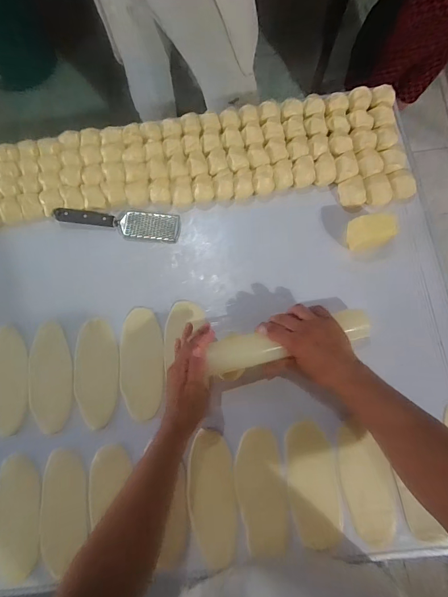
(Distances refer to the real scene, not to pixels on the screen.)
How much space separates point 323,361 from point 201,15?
878 millimetres

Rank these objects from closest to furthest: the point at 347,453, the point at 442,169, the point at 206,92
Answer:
the point at 347,453, the point at 206,92, the point at 442,169

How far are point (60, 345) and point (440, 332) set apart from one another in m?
0.649

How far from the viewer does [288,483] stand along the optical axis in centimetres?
51.4

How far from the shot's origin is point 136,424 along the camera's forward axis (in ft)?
1.808

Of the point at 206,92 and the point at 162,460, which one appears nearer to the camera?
the point at 162,460

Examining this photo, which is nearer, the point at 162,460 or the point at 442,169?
the point at 162,460

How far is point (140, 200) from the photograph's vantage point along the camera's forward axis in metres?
0.621

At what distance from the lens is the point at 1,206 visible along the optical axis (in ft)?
2.045

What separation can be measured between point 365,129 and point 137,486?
683mm

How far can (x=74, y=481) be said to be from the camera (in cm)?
54.1

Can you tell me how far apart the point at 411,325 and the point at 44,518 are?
0.679 meters

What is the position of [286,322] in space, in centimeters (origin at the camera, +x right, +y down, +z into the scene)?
(9.4, 3.6, 49.5)

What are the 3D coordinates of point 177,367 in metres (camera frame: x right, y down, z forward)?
(-0.066, 0.098, 0.470)

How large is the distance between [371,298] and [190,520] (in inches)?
18.43

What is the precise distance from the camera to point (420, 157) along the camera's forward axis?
5.091 feet

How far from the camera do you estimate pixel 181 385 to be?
17.83 inches

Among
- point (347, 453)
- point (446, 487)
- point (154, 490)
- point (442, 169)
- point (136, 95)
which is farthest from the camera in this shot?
point (442, 169)

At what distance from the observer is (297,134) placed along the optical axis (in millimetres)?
607

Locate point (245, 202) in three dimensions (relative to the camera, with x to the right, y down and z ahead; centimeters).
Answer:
(4.0, -17.9, 61.8)

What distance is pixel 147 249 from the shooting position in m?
0.612

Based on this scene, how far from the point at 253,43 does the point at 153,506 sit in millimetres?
1153

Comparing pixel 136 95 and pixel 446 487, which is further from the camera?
pixel 136 95
